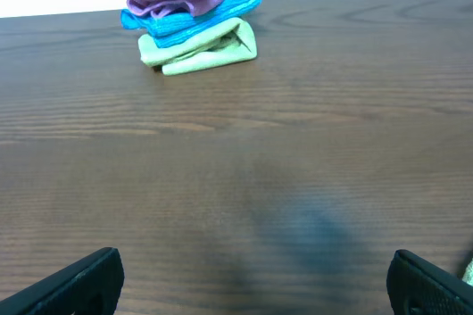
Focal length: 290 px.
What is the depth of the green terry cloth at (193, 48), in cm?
37.8
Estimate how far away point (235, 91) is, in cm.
35.9
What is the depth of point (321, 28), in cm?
45.3
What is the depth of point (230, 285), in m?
0.209
